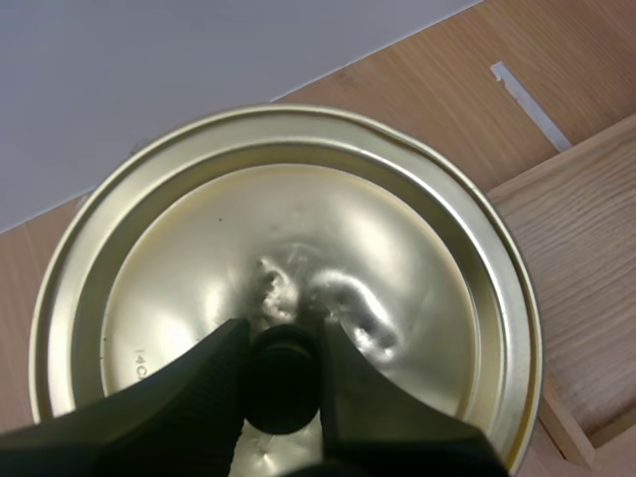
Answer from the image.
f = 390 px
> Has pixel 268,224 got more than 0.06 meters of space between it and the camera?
yes
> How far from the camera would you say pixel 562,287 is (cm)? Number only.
25
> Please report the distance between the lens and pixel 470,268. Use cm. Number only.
14
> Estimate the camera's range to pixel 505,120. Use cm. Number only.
29
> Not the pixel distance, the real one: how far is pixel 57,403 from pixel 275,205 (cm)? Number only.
10
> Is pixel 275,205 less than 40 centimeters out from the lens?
yes
